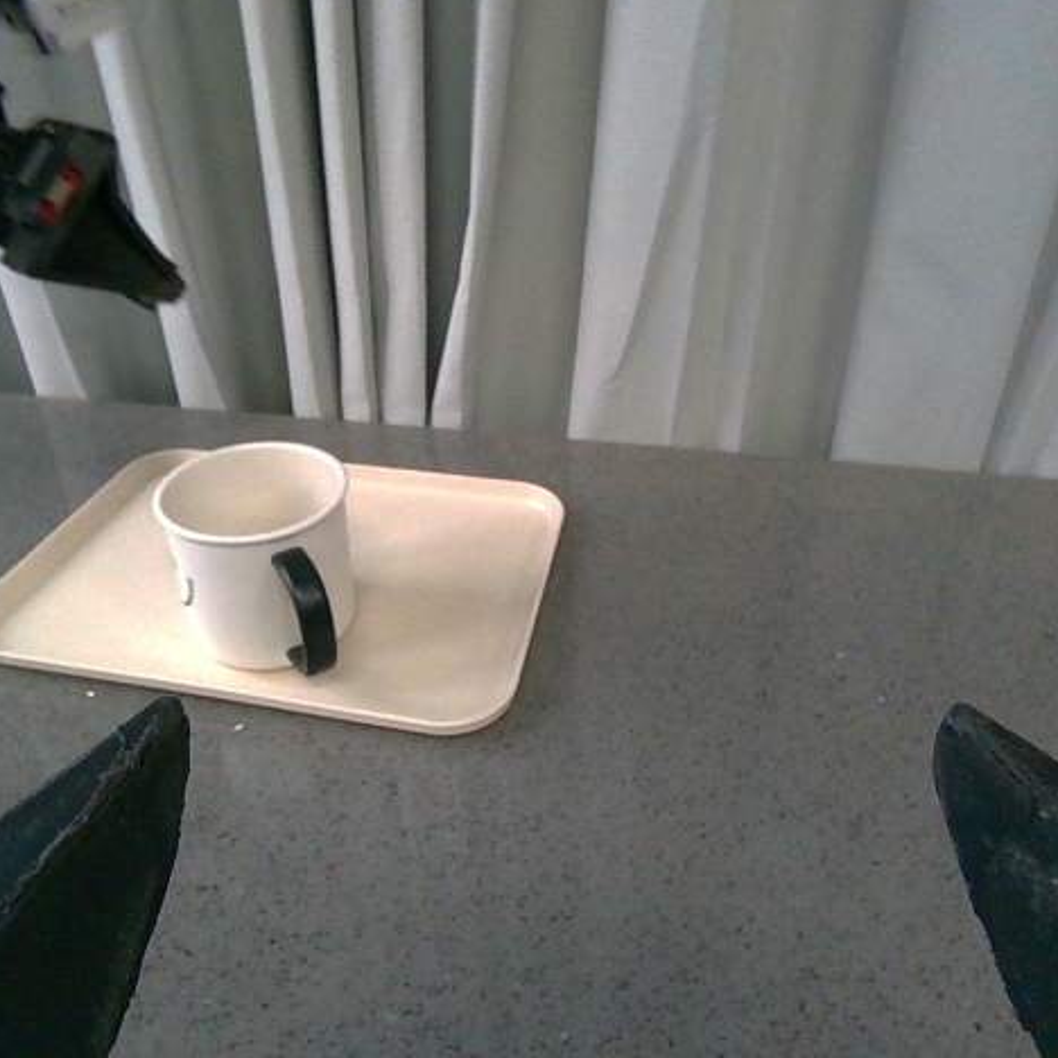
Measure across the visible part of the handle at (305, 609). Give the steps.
True size ≈ 6.1 cm
Endpoints: (295, 547), (316, 672)
Size in pixels = √((316 − 295)² + (672 − 547)²) = 127 px
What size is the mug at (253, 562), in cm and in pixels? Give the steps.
True size ≈ 12.1 cm
Endpoints: (246, 443), (260, 667)
Size in pixels = √((260 − 246)² + (667 − 443)²) = 224 px
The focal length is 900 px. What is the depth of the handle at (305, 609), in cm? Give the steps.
Distance = focal length × true size / size in pixels = 900 × 6.1 / 127 = 43.2 cm
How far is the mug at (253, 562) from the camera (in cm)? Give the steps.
Distance = focal length × true size / size in pixels = 900 × 12.1 / 224 = 48.6 cm
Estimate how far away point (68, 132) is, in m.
0.341
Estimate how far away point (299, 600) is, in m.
0.411
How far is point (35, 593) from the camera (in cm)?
52.1
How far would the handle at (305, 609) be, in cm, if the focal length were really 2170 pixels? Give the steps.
Distance = focal length × true size / size in pixels = 2170 × 6.1 / 127 = 104.2 cm
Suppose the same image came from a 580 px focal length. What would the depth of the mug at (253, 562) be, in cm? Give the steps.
Distance = focal length × true size / size in pixels = 580 × 12.1 / 224 = 31.3 cm
